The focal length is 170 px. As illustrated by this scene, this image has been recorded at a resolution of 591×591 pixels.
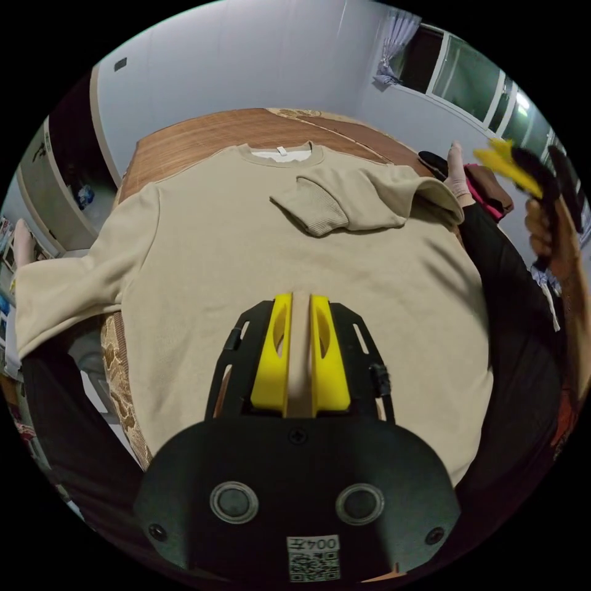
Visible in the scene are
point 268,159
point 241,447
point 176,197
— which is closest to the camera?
point 241,447

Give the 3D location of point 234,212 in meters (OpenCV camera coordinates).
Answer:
(-0.092, -0.132, 0.226)

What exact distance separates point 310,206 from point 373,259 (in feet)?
0.396

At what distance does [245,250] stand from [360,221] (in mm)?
174

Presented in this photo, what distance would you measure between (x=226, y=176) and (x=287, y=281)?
260 millimetres

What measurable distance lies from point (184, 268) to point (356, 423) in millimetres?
214

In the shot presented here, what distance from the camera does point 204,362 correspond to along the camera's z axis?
144 millimetres

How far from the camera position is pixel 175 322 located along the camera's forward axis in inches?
5.94

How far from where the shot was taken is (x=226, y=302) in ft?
0.561

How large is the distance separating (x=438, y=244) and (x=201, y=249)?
42.8 cm

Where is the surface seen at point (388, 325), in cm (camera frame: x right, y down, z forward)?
(10.7, 2.8, 18.9)

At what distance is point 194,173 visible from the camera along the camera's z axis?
0.846 feet

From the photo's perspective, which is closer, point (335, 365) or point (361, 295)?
point (335, 365)

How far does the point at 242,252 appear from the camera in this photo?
7.83 inches

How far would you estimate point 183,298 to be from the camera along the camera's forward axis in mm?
162

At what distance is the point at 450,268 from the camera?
0.262 m

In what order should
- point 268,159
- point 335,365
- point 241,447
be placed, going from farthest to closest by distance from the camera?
point 268,159
point 335,365
point 241,447

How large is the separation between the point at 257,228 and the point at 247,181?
133 mm

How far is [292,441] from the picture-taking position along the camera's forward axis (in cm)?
4.5

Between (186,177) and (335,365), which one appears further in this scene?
(186,177)

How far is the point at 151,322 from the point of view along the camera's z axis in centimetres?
14.3

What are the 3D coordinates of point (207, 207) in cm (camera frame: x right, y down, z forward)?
(-13.9, -14.5, 22.2)

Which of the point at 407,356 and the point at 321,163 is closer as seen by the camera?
the point at 407,356
